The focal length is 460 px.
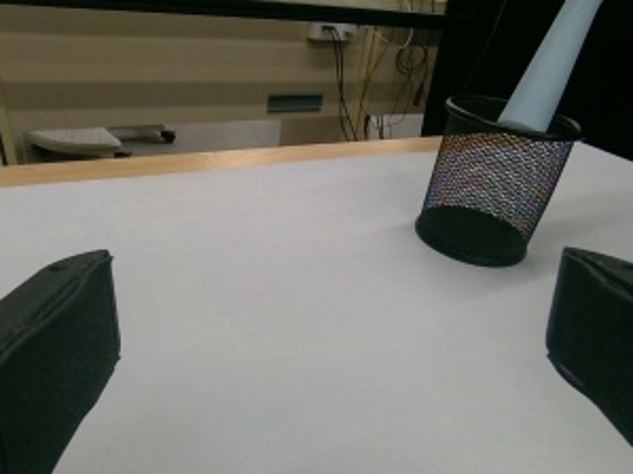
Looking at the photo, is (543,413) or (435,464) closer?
(435,464)

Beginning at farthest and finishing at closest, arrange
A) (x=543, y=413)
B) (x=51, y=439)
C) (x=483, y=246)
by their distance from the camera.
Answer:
(x=483, y=246) > (x=543, y=413) > (x=51, y=439)

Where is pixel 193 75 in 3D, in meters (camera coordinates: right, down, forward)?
(-0.372, -0.491, 1.364)

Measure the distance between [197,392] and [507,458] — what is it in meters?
0.131

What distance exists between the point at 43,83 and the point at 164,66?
12.94 inches

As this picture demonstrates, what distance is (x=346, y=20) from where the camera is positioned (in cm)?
122.4

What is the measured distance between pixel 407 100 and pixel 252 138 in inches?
31.94

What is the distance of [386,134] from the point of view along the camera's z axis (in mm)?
1793

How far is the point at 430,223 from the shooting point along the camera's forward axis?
342 millimetres

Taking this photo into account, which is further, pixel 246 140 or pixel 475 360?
pixel 246 140

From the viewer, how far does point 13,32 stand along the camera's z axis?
1.066 m

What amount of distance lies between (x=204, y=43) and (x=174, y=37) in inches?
3.55

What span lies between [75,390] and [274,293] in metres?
0.194

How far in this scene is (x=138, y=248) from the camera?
281 mm

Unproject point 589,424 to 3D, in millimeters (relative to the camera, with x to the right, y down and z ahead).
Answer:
(123, 85, 216)

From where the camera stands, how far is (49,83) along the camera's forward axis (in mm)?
1171

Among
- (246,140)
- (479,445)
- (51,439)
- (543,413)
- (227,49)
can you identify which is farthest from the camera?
(246,140)

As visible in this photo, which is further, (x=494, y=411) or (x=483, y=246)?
(x=483, y=246)

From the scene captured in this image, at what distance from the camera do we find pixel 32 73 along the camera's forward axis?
3.734 ft

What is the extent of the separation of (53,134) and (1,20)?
65.1cm

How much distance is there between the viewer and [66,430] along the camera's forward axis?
0.228 ft

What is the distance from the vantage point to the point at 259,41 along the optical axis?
140.0 cm

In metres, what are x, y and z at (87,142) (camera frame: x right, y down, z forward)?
(-0.863, -0.356, 1.665)
